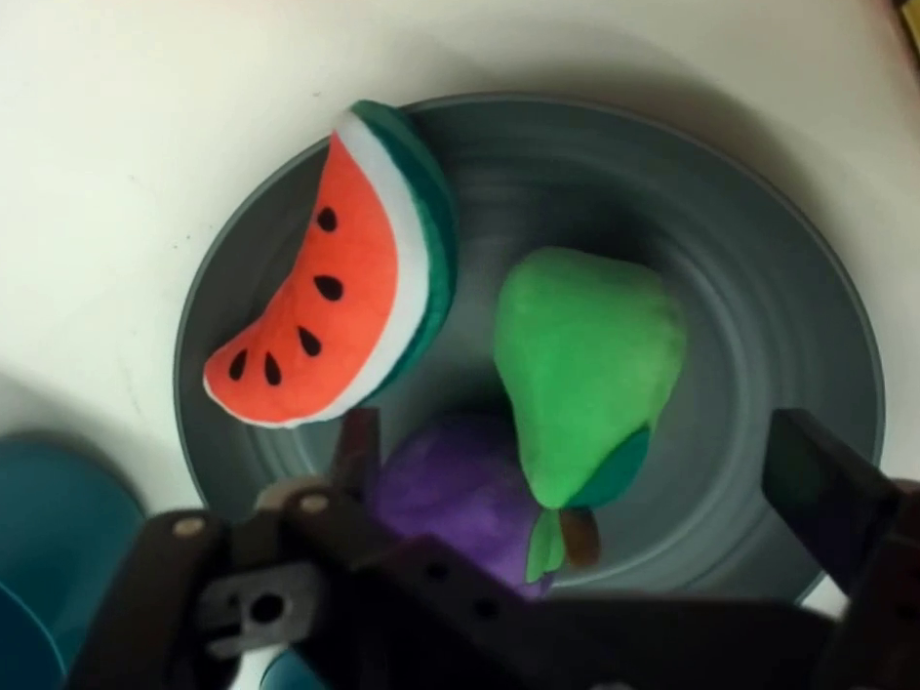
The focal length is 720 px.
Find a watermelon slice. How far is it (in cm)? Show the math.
Pixel: (347, 325)
Edges: (298, 253), (438, 330)
Apparent span = √((438 - 298)² + (330 - 253)²) = 160 px
Physical span ≈ 4.9 cm
Distance from the camera = focal length × physical span / apparent span = 720 × 4.9 / 160 = 22.1 cm
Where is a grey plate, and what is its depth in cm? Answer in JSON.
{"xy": [578, 176], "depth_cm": 23.0}
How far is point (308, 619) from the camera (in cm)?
11.8
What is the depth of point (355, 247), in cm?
20.4
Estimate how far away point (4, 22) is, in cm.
25.1
